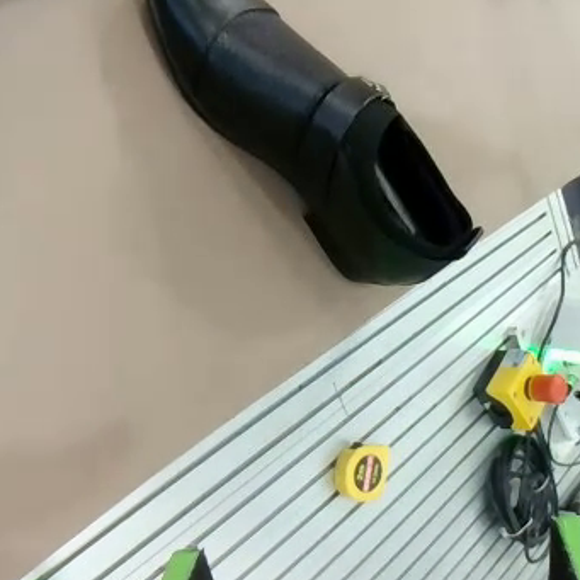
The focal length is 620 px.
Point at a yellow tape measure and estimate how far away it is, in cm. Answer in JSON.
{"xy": [363, 468], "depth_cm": 63.7}
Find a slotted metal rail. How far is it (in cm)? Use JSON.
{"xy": [405, 417], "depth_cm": 70.2}
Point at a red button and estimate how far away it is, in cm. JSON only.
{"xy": [557, 390], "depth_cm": 73.6}
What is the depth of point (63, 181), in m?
0.300
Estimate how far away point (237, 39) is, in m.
0.316
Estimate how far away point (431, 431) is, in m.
0.734
